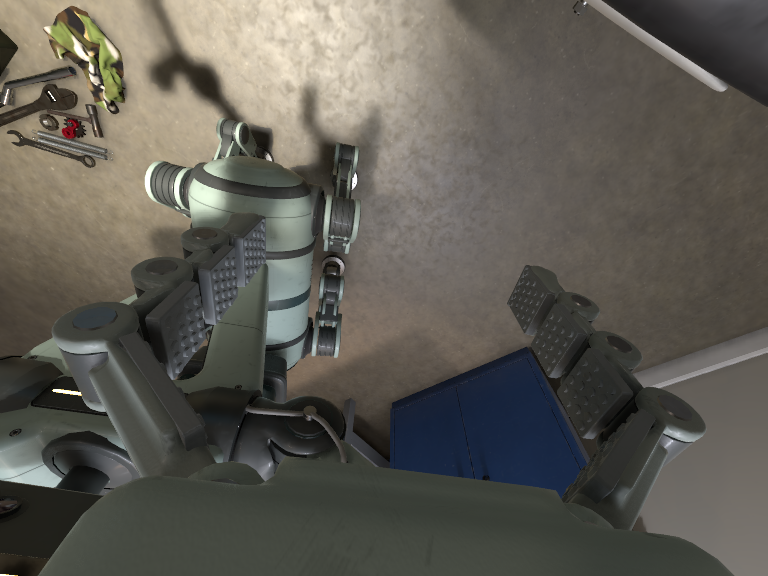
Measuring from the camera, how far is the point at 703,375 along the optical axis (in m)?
1.411

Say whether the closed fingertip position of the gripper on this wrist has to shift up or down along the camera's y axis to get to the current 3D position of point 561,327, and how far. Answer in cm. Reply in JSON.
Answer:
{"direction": "down", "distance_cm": 2.6}

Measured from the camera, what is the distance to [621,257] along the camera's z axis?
1232mm

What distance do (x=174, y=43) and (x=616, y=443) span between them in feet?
4.181

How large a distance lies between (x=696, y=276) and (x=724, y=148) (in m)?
0.490

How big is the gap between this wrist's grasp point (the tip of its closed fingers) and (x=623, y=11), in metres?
0.315

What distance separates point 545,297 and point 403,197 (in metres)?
1.048

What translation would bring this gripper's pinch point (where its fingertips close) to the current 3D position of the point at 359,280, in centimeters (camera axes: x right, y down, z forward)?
(-10.4, -1.9, 116.6)

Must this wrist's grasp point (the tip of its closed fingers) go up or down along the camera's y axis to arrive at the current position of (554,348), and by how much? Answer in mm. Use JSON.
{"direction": "down", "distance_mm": 34}

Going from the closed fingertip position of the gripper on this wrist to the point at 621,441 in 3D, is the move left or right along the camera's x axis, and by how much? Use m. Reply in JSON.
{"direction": "right", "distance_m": 0.049}

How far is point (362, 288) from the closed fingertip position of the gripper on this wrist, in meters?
1.191

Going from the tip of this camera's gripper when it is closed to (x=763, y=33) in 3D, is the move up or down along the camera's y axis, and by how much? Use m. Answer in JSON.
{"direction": "up", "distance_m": 0.177}

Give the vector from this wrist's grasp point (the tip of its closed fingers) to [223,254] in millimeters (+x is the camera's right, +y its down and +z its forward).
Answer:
(-58, 1, -42)

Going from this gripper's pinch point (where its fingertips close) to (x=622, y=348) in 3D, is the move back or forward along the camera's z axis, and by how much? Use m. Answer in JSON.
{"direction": "back", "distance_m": 0.046}

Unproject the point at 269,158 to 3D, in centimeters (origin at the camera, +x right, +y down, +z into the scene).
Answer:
(-37.0, -41.8, 104.8)

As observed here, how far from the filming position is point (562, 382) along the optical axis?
0.386ft

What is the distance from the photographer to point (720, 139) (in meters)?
1.007

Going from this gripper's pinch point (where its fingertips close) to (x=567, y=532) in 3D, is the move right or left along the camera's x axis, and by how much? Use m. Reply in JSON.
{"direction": "right", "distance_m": 0.019}

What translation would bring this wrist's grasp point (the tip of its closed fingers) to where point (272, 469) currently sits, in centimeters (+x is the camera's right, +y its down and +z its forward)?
(-12.6, 21.0, 20.4)

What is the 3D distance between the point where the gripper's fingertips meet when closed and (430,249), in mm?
1106
